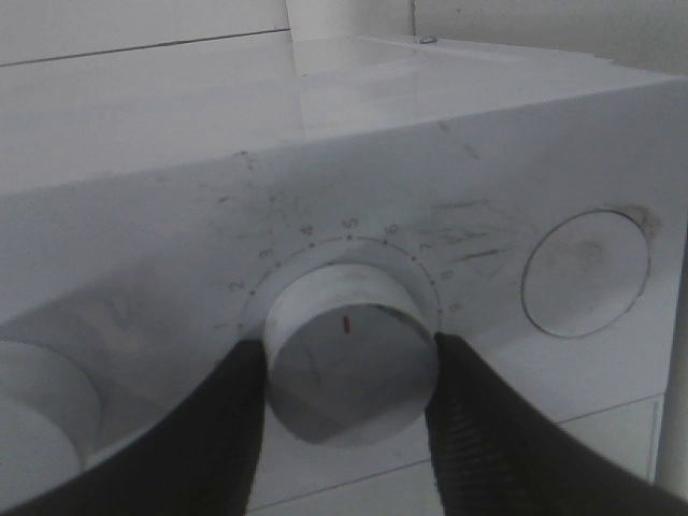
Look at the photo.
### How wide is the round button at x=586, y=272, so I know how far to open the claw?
3.5 cm

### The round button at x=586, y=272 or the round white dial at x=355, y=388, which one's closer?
Should be the round white dial.

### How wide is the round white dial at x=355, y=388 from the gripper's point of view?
Probably around 3.4 cm.

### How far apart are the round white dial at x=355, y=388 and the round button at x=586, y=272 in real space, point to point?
Roughly 6.8 cm in a straight line.

